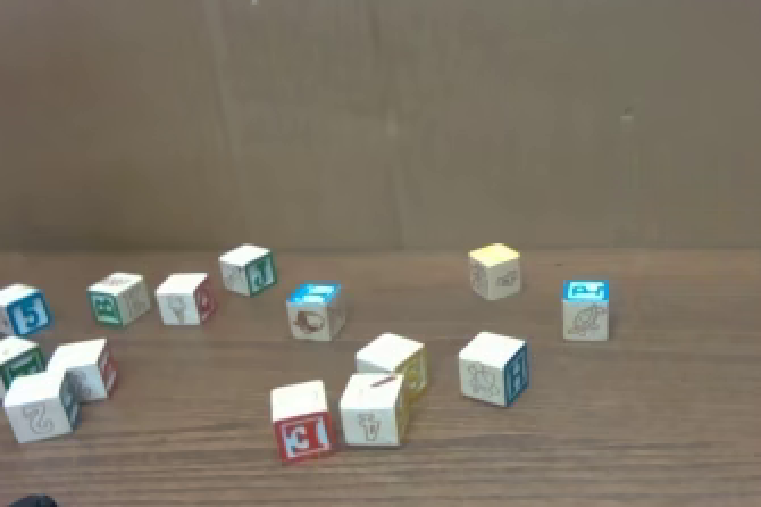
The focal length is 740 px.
which nearer the white cube at <496, 353> vs the pale wooden cube at <496, 267>: the white cube
the white cube at <496, 353> width across: 41 millimetres
